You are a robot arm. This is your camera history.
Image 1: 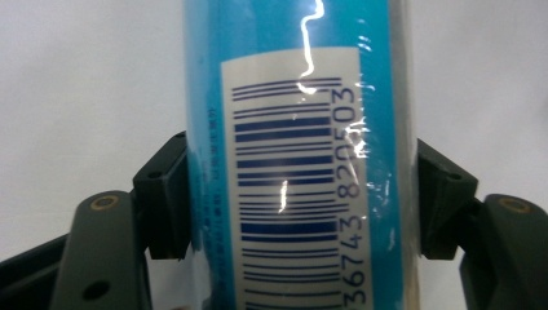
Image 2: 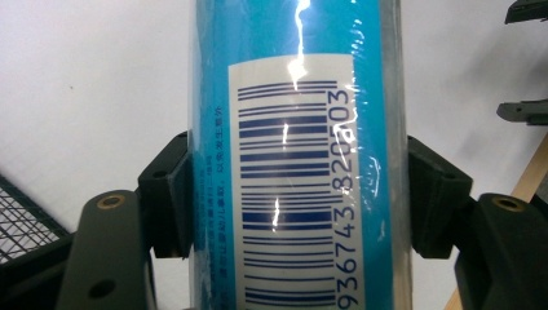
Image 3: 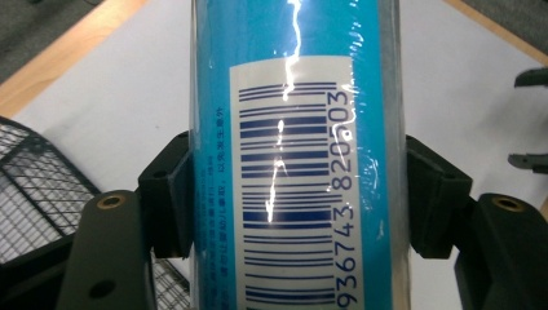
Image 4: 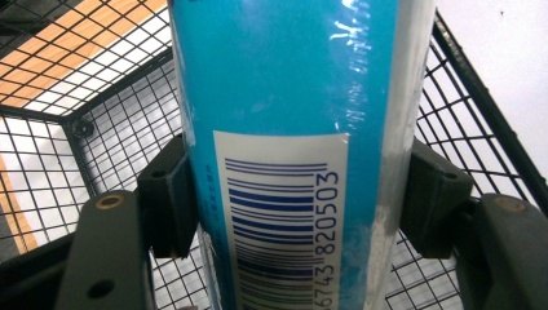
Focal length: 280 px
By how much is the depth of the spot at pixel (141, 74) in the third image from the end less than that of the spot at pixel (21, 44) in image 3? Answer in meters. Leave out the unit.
0.635
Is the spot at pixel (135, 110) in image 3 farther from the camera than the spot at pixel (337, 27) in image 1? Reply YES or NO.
YES
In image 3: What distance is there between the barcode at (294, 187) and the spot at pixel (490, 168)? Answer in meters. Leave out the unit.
0.332
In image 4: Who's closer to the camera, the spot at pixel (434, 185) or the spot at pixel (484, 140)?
spot at pixel (434, 185)
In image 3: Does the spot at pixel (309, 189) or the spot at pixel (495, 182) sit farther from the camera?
spot at pixel (495, 182)
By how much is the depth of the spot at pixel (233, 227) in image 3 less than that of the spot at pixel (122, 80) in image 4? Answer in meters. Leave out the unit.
0.135
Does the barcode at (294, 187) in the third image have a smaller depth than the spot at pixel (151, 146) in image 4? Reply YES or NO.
YES
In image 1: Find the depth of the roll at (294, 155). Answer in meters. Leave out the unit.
0.063
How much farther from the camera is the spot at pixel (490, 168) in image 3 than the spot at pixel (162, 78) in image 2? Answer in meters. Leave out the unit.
0.053
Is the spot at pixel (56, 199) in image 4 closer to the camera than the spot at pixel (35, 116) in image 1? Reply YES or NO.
NO
